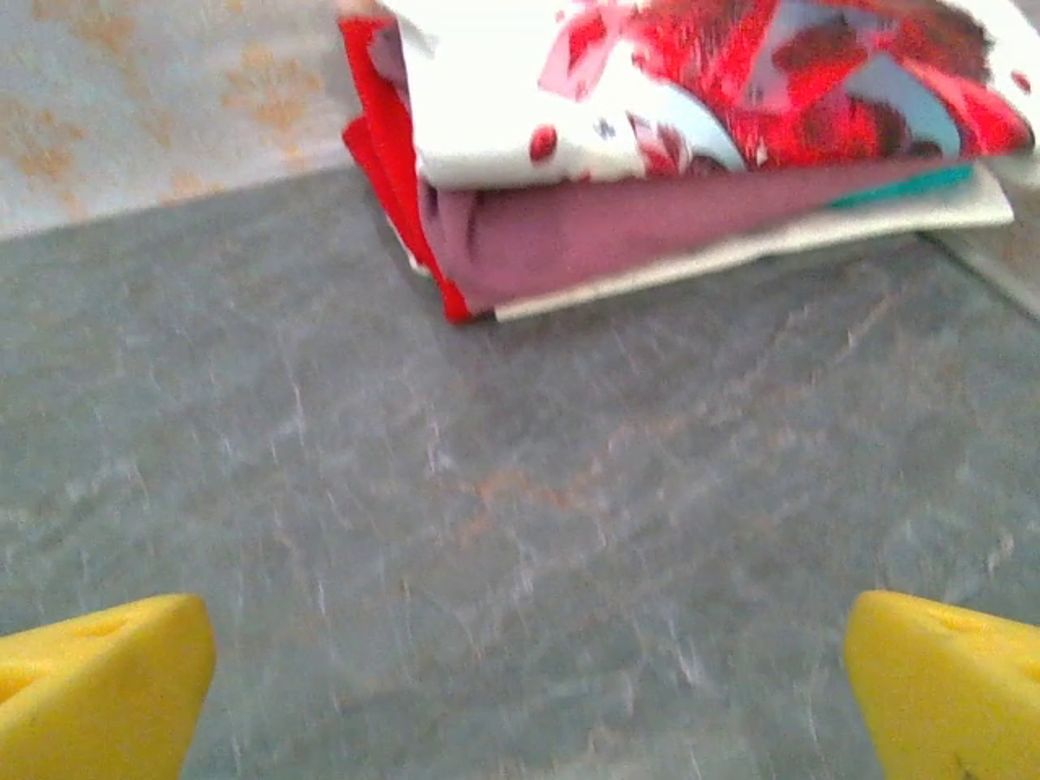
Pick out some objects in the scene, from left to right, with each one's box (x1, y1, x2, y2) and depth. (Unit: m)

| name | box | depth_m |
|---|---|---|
| red folded cloth | [340, 18, 474, 323] | 0.292 |
| mauve folded cloth | [369, 26, 952, 310] | 0.235 |
| red and white patterned cloth | [384, 0, 1040, 187] | 0.213 |
| teal folded cloth | [830, 164, 973, 208] | 0.276 |

